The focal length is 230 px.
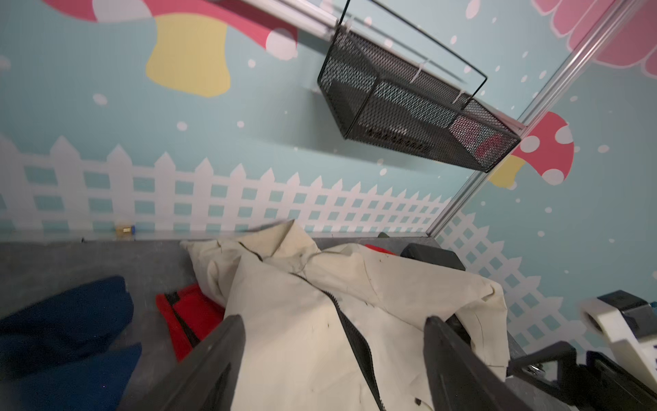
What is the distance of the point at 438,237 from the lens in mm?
917

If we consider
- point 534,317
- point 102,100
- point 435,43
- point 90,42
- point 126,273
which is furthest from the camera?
point 534,317

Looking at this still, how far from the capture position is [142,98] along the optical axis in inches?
13.00

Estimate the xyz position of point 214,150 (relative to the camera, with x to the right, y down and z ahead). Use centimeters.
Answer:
(-21.1, -8.3, 41.6)

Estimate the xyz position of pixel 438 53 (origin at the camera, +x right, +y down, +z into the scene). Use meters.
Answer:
(0.220, -0.281, 0.472)

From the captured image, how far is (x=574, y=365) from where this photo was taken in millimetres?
281

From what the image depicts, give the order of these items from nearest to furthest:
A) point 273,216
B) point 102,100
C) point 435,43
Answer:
1. point 102,100
2. point 435,43
3. point 273,216

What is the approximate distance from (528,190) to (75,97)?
1.002 m

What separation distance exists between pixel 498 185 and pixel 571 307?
352mm

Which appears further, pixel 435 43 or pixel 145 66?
pixel 435 43

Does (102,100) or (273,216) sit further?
(273,216)

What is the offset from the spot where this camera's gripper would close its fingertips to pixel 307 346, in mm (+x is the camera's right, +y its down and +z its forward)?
(-30, 117, 185)

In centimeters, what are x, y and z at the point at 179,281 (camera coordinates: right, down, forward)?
(-26.3, 13.1, 39.6)

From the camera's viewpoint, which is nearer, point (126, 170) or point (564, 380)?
point (564, 380)

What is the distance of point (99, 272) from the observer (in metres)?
0.359

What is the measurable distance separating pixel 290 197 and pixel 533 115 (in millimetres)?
730

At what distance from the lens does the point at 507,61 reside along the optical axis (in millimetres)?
548

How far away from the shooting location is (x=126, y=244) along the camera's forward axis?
0.406m

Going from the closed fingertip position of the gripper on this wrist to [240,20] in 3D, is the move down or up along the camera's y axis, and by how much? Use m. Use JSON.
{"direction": "up", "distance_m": 0.283}

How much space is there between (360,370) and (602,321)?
0.266 meters

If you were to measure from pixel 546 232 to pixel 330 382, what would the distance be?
2.325ft

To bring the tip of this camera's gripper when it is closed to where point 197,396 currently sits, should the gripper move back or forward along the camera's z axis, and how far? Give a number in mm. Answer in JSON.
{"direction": "back", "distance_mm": 31}

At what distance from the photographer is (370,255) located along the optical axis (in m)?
0.536

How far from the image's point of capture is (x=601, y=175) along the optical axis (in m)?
0.560

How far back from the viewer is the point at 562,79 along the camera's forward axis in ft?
2.020

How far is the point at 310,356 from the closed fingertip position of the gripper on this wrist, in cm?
22.6

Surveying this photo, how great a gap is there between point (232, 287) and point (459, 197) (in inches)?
31.76
